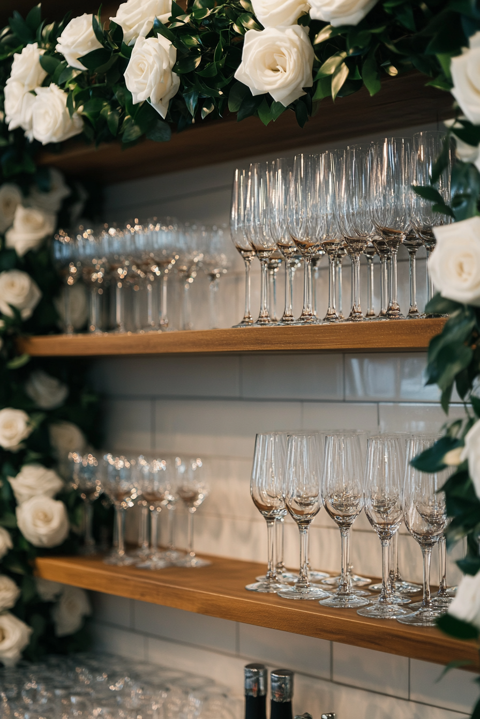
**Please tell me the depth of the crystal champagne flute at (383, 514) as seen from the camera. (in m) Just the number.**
1.40

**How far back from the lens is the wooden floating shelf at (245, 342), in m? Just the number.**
1.51

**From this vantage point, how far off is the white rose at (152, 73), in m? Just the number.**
1.48

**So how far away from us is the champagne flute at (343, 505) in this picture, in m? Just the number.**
1.44

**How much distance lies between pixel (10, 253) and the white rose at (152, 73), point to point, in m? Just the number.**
0.46

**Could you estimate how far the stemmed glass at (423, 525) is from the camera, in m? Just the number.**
1.38

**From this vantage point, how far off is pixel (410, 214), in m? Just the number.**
1.39

